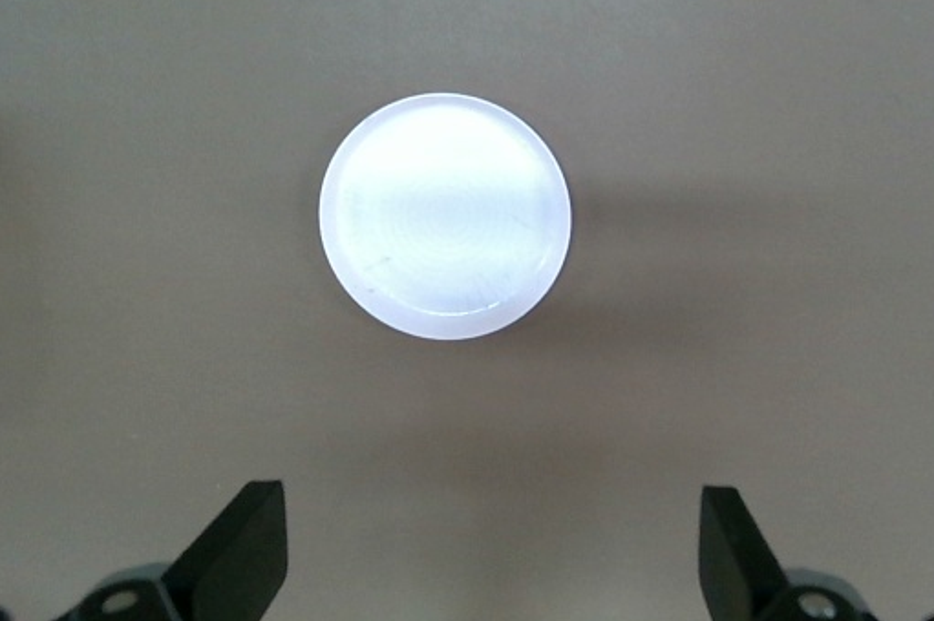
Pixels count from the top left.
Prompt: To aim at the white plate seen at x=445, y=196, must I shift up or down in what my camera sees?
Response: Up.

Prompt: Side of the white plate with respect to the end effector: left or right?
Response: Left.

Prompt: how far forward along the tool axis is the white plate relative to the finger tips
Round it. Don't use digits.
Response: Thirty-seven centimetres.

